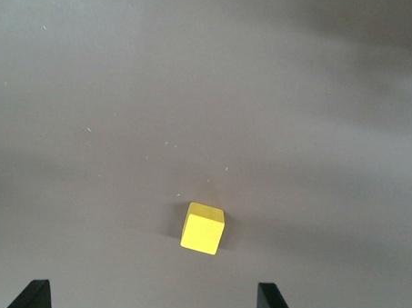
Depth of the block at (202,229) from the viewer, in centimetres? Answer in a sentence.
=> That's 46.5 cm.
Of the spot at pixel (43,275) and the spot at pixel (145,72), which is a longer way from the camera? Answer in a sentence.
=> The spot at pixel (43,275) is deeper.
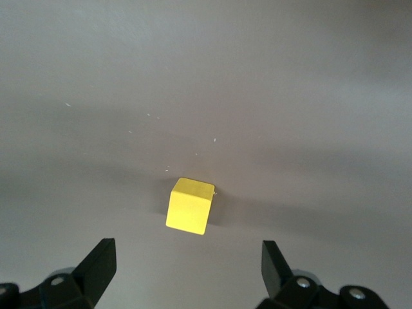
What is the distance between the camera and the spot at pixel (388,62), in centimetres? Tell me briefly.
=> Roughly 27.0 cm.
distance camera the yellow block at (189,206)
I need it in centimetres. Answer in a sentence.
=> I'd estimate 29.4 cm.
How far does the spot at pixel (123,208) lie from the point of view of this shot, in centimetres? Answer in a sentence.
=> It's about 36.1 cm away.
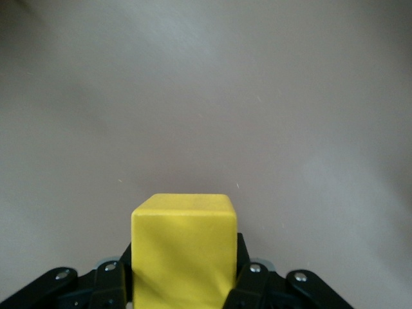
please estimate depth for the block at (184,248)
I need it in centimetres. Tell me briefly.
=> Approximately 11.4 cm.
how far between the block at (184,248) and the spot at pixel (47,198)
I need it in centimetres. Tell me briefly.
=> Just about 39.7 cm.
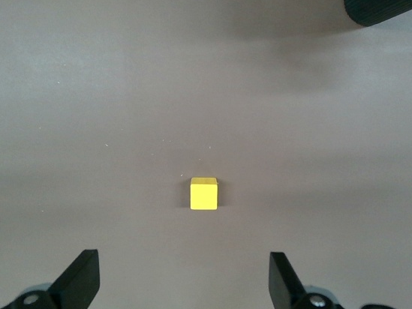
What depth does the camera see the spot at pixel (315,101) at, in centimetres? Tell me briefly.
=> 54.9 cm.
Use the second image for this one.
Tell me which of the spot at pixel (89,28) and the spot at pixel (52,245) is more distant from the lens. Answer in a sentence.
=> The farther one is the spot at pixel (52,245).
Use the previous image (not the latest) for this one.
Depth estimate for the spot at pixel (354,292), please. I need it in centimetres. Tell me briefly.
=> Looks like 46.3 cm.
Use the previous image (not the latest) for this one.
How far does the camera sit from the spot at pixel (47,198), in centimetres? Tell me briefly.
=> Close to 41.4 cm.
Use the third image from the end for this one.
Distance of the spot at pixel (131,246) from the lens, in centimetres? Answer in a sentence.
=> The camera is 37.8 cm from the spot at pixel (131,246).
